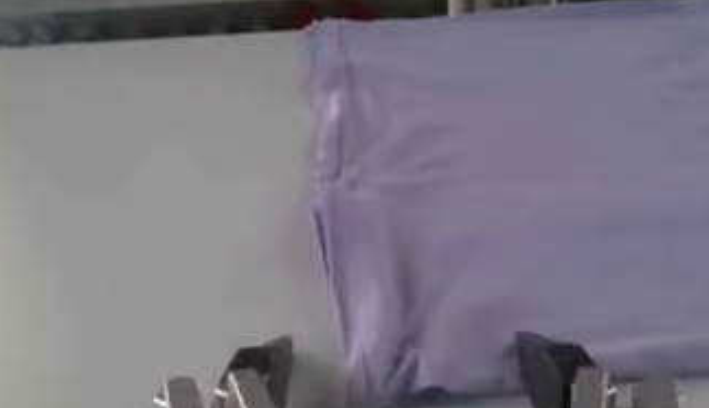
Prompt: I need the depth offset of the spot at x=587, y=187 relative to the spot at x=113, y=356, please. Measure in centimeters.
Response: 8.5

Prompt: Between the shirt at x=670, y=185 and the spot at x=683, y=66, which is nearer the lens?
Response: shirt at x=670, y=185

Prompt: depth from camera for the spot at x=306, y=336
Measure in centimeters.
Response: 24.8

